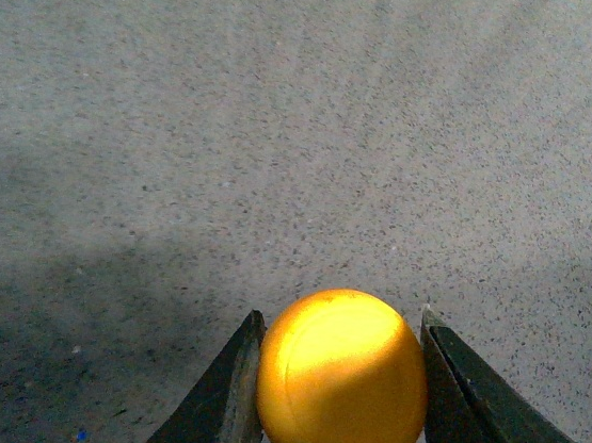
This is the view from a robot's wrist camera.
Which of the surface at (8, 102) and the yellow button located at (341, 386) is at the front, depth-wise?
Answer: the yellow button located at (341, 386)
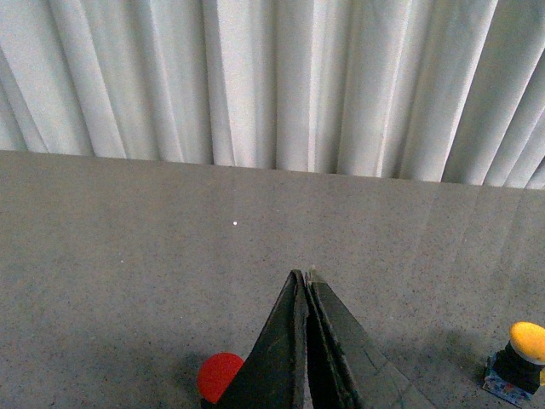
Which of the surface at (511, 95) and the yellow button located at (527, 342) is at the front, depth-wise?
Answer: the yellow button located at (527, 342)
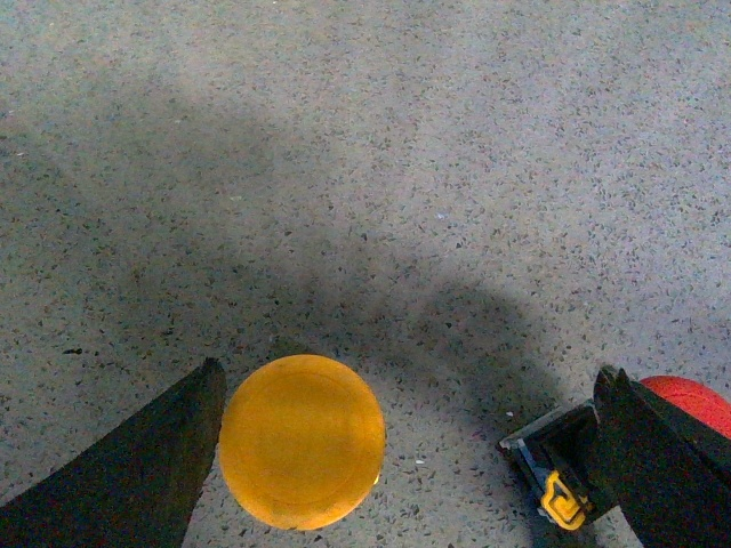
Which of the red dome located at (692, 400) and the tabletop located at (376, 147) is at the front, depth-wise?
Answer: the red dome
